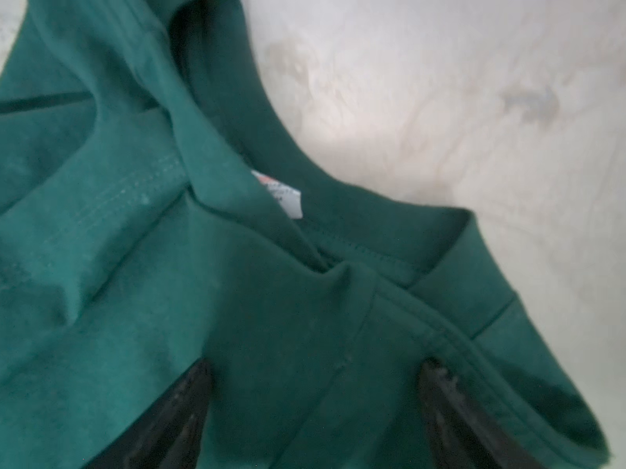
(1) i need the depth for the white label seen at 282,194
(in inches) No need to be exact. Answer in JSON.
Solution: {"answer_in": 4}
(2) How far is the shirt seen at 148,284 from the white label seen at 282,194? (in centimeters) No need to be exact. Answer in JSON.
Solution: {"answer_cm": 6}
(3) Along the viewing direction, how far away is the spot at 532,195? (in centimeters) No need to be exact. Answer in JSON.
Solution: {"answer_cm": 10}
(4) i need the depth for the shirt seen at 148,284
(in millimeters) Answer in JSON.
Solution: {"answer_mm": 104}
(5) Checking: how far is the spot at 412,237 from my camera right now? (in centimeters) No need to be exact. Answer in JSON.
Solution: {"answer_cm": 10}
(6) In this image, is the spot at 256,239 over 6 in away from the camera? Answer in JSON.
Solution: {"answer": false}
